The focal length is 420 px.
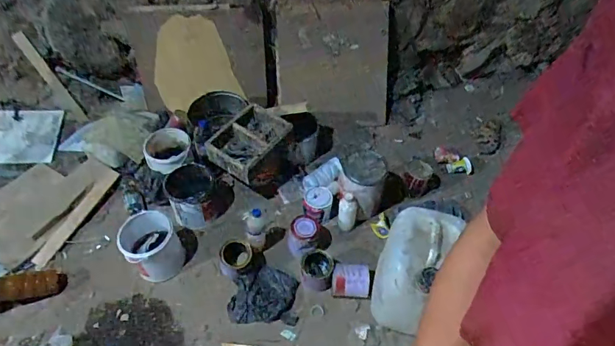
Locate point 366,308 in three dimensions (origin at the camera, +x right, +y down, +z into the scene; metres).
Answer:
(0.217, 0.498, 1.527)

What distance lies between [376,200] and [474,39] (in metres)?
1.138

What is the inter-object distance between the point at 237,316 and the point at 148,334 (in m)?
0.308

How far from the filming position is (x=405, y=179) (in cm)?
173.9

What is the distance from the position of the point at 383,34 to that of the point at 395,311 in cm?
151.3

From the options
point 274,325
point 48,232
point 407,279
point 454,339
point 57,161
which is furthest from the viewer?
point 57,161

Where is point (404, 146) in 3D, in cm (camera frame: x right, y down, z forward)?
(49.8, -13.4, 214.4)

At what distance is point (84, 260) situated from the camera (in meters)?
1.676

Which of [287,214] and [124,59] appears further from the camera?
[124,59]

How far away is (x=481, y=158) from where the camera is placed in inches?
79.49

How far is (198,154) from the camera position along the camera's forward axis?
5.936 feet

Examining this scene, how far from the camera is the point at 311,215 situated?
64.14 inches

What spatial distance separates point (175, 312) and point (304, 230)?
0.551 m

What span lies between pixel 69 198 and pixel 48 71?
81.2 cm

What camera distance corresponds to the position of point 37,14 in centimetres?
211.8

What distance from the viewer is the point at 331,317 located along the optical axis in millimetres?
1518

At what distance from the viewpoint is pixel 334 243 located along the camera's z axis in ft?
5.400

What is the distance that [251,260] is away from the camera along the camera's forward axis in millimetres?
1588

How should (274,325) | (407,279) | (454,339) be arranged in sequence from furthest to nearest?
(274,325) → (407,279) → (454,339)

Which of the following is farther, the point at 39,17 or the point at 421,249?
the point at 39,17

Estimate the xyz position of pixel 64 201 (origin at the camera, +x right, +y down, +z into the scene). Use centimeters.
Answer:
(-106.4, 12.4, 182.2)

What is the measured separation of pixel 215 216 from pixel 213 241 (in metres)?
0.101

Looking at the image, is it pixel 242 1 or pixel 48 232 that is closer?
pixel 48 232
